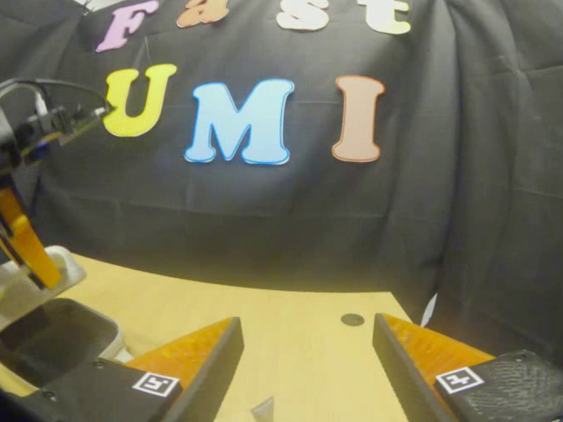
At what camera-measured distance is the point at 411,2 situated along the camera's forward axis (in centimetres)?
64.4

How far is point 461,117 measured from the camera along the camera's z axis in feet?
2.142

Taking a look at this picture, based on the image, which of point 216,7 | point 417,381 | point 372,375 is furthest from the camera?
point 216,7

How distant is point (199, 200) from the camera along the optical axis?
2.756 ft

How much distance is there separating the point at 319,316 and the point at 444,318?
44.5cm

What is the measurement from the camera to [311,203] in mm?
801

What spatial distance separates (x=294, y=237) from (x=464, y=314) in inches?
23.45

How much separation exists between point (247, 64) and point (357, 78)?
0.371 metres

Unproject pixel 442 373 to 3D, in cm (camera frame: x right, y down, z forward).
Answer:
(6.0, 7.4, 7.2)

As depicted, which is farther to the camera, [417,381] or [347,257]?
[347,257]

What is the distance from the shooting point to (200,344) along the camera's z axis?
117 mm

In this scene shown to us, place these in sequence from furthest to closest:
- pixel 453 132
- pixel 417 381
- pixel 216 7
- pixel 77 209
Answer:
pixel 77 209
pixel 216 7
pixel 453 132
pixel 417 381

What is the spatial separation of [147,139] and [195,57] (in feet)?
1.248

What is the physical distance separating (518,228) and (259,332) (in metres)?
0.674

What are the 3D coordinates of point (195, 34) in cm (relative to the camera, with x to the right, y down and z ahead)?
(-35.7, -75.3, 78.1)

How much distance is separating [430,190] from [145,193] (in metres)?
0.936

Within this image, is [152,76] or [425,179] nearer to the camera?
[425,179]

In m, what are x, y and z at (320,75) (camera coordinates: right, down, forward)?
(0.114, -0.485, 0.746)

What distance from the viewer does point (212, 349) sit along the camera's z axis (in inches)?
4.46

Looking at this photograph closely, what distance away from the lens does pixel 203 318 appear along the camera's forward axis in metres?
0.551

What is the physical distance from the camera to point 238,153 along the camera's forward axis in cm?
81.0

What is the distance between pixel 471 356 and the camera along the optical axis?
7.7cm

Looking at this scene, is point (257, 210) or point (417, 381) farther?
point (257, 210)
